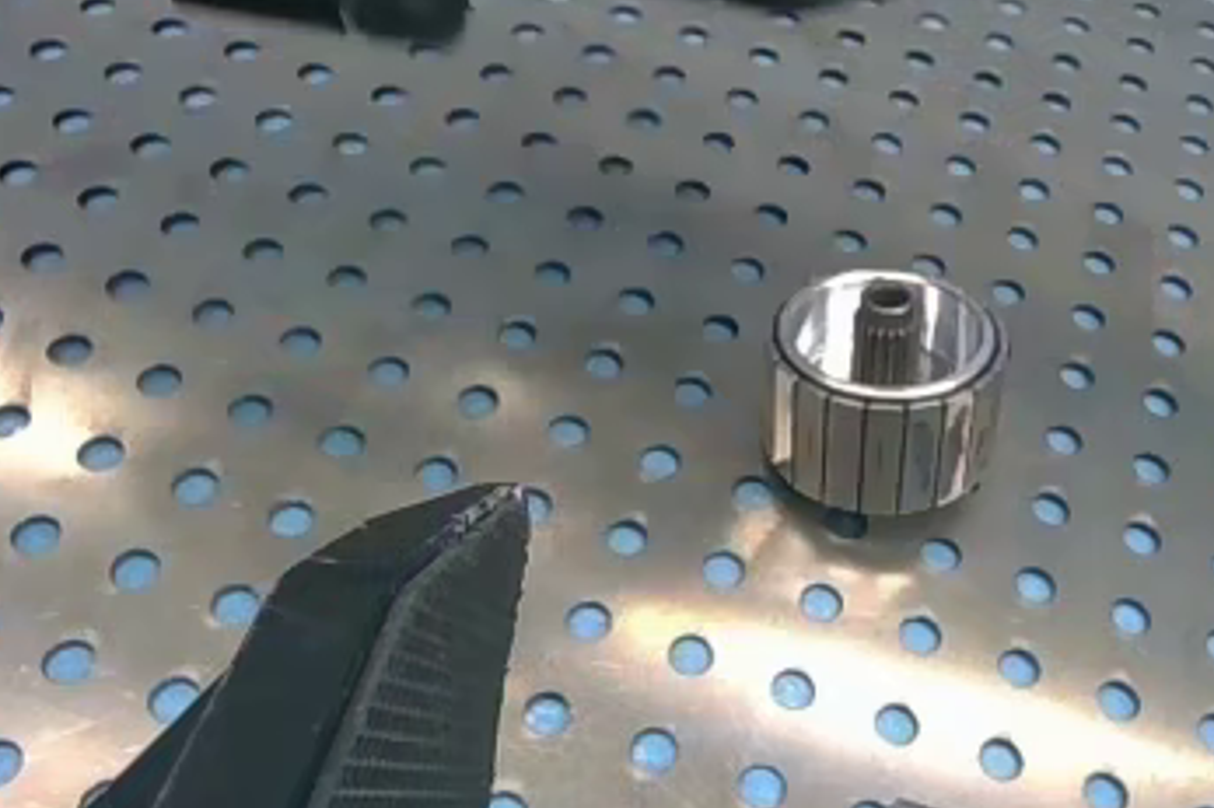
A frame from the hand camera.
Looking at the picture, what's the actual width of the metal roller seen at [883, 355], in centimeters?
3.5

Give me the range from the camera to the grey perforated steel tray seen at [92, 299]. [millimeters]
230

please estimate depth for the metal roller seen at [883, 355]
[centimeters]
21.5

